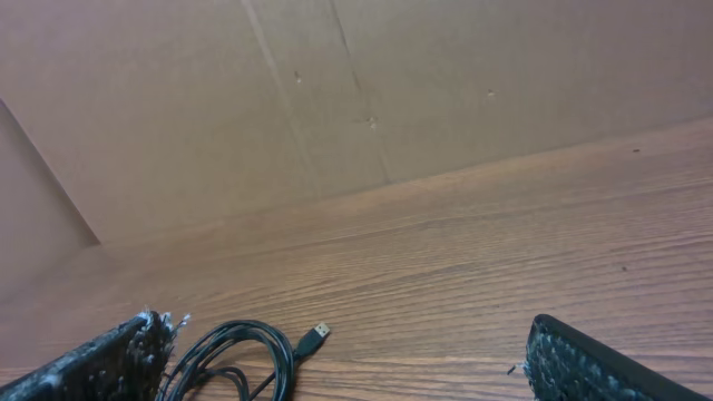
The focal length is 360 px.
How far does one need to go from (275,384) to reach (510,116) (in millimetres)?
490

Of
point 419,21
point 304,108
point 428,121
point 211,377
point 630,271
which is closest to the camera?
point 630,271

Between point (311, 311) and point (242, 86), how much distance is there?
0.435 metres

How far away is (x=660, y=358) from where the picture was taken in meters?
0.242

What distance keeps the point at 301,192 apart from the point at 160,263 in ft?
1.003

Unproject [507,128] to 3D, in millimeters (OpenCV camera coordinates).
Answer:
(242, -110, 566)

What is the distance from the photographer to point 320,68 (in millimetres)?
600

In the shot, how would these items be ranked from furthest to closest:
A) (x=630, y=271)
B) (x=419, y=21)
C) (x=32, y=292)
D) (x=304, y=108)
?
(x=32, y=292)
(x=304, y=108)
(x=419, y=21)
(x=630, y=271)

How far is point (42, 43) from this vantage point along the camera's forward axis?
71.9 cm

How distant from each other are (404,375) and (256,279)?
0.949ft

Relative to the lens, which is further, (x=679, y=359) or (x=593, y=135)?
(x=593, y=135)

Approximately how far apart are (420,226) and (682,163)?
12.31 inches

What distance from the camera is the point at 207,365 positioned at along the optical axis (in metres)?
0.393

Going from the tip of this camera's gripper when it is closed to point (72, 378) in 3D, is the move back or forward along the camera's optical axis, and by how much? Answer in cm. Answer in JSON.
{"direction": "back", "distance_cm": 3.1}

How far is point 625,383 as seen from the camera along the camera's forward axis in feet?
0.203

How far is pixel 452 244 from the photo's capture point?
43.5cm

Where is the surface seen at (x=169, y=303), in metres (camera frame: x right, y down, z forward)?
(-0.279, 0.160, 0.547)

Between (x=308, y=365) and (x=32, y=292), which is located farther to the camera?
(x=32, y=292)

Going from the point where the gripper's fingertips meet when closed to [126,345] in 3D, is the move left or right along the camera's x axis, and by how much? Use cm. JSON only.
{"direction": "left", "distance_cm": 4.9}

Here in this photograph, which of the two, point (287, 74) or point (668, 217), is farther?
point (287, 74)

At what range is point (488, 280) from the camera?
0.361 meters

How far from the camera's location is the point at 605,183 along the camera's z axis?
0.437 m

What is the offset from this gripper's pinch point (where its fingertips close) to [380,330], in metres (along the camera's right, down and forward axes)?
(0.027, 0.094, 0.259)

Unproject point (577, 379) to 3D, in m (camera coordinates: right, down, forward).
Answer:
(0.047, 0.038, 0.074)

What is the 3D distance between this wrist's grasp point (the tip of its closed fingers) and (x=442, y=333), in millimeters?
258

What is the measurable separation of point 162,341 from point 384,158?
1.875 feet

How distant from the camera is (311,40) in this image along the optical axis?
1.911 feet
